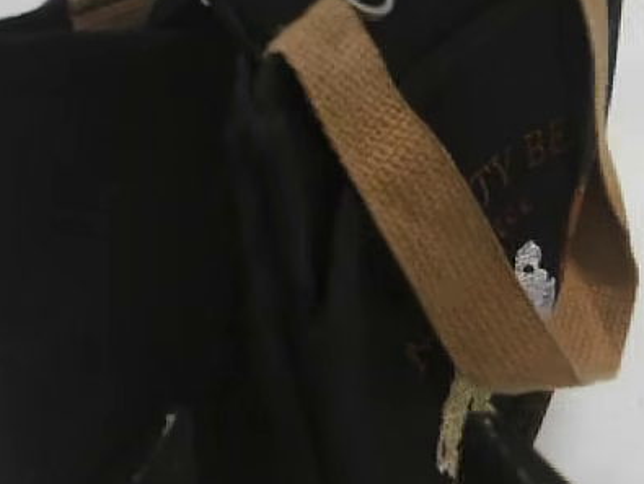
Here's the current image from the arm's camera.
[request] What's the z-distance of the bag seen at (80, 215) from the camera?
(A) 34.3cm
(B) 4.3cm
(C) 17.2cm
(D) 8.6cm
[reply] C
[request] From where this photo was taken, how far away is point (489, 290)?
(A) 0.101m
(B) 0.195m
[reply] B
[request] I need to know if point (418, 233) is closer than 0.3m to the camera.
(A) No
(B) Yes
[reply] B
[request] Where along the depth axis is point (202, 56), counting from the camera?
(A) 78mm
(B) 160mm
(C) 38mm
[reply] B
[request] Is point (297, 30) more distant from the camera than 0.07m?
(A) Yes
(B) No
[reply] A
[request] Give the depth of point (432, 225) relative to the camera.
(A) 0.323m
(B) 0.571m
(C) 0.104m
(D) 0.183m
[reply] D
